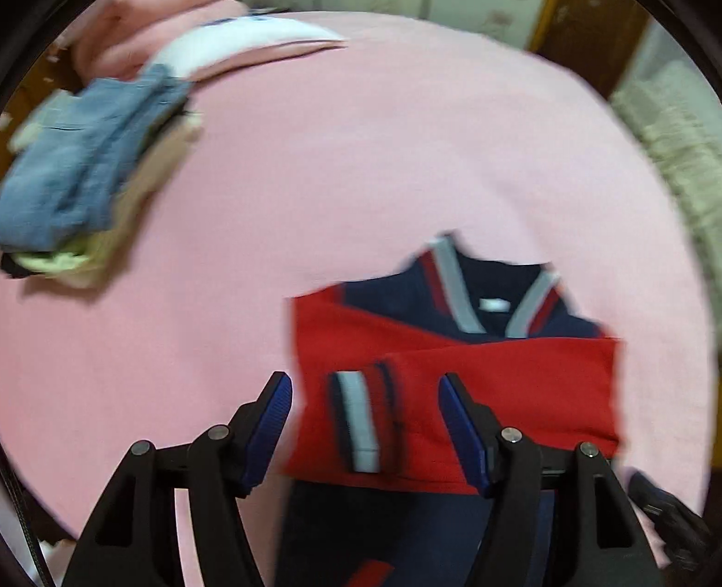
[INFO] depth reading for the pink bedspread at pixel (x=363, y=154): 29.3 cm
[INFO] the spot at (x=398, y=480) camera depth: 15.1 cm
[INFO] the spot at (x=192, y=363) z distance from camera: 19.0 cm
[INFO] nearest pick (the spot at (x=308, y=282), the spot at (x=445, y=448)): the spot at (x=445, y=448)
